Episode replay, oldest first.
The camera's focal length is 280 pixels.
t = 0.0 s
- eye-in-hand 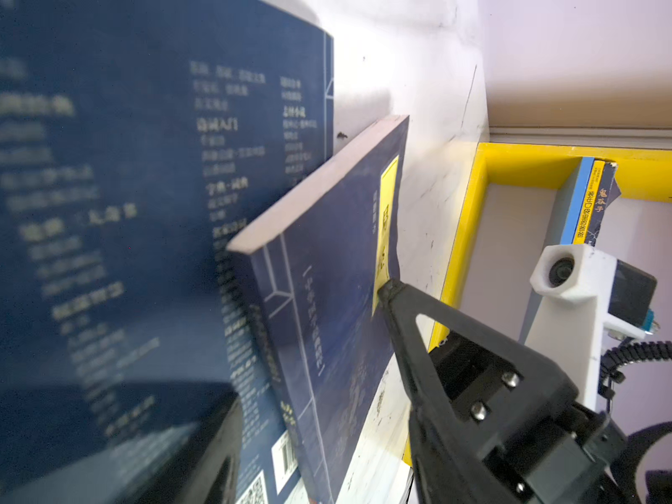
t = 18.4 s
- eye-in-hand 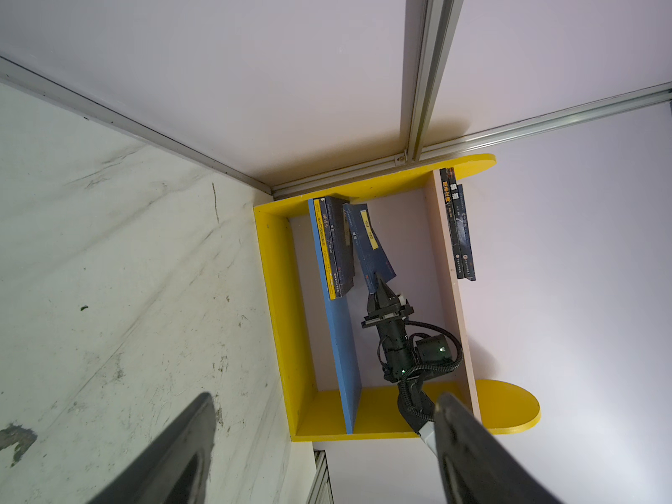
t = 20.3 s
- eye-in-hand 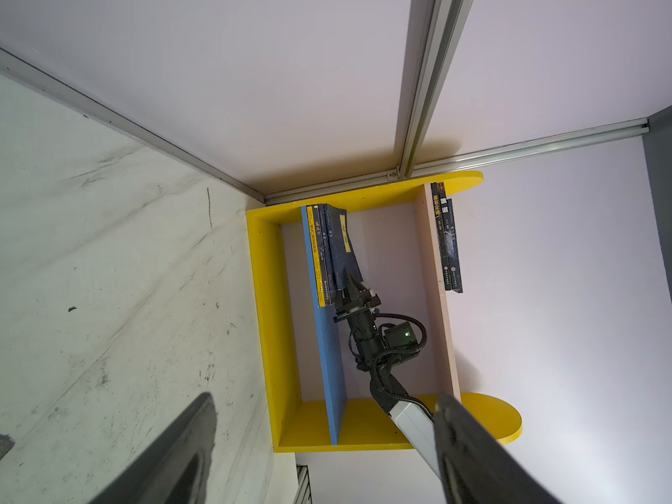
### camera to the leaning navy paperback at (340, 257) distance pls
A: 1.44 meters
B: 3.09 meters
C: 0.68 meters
C

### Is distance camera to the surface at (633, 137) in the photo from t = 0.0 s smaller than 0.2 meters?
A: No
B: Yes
A

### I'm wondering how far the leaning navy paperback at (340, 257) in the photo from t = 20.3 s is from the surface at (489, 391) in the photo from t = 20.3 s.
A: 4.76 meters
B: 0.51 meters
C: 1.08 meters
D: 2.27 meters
B

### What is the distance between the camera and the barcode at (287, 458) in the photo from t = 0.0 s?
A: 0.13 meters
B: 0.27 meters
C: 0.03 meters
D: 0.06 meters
A

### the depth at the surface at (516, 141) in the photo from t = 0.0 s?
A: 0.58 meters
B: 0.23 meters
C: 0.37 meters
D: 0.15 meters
A

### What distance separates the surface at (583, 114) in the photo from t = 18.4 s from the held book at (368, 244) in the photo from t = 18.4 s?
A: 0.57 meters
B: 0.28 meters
A

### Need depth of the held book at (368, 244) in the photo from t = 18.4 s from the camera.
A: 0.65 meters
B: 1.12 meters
A

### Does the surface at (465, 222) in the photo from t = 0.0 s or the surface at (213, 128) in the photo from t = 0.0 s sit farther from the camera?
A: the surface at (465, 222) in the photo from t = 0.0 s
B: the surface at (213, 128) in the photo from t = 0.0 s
A

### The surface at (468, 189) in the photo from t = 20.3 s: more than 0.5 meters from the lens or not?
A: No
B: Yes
B

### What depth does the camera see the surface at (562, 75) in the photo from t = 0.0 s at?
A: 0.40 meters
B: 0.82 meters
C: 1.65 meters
A

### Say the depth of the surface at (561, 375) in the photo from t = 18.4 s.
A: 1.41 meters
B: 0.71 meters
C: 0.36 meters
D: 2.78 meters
B

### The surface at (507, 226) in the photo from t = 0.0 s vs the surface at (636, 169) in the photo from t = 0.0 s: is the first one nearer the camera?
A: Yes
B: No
B

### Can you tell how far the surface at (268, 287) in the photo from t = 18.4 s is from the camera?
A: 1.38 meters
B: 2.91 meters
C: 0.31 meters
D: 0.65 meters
D

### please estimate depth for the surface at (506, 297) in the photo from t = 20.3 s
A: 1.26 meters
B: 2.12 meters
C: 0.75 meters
C

